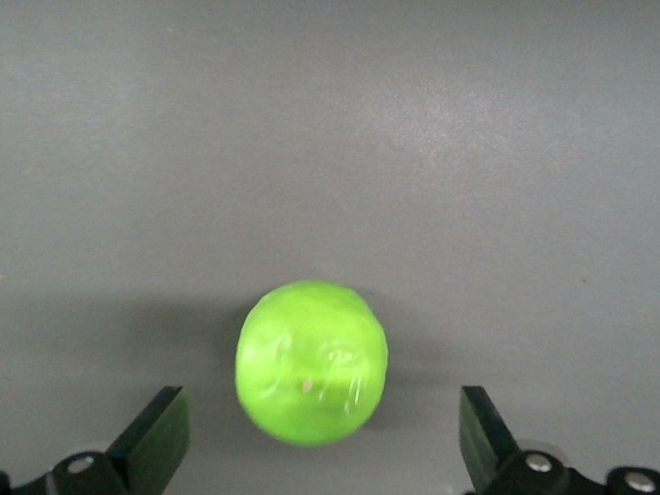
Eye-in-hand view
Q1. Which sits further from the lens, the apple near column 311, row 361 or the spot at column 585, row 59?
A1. the spot at column 585, row 59

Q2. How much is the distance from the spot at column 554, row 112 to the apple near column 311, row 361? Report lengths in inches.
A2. 7.7 inches

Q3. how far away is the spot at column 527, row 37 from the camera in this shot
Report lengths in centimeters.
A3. 25.5 centimeters

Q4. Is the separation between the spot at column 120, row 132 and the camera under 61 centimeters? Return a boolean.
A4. true

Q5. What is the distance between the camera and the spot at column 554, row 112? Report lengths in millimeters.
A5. 257 millimeters

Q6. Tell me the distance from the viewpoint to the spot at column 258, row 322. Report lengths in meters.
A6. 0.206 meters

